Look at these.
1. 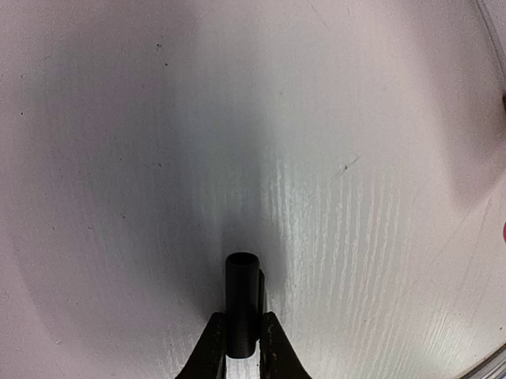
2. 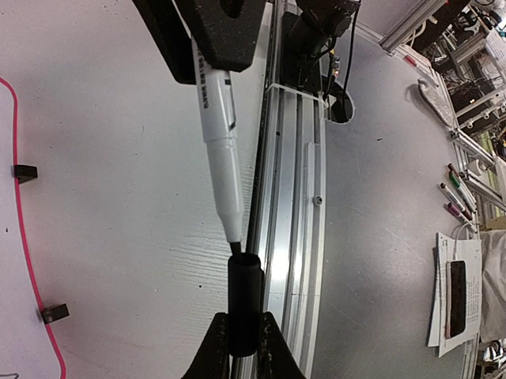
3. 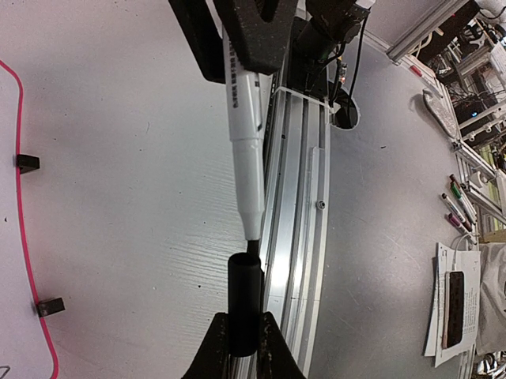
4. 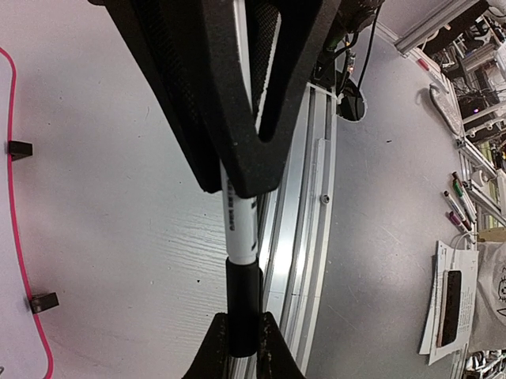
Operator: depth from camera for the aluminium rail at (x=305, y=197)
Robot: roughly 12.8 in
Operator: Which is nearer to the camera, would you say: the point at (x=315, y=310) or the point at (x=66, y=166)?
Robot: the point at (x=66, y=166)
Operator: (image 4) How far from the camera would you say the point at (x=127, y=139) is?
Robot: roughly 10.7 in
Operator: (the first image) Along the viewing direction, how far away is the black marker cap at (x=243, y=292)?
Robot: roughly 3.2 in
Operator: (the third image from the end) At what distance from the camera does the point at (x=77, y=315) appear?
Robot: roughly 8.8 in
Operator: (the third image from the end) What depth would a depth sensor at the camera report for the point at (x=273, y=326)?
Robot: roughly 3.1 in
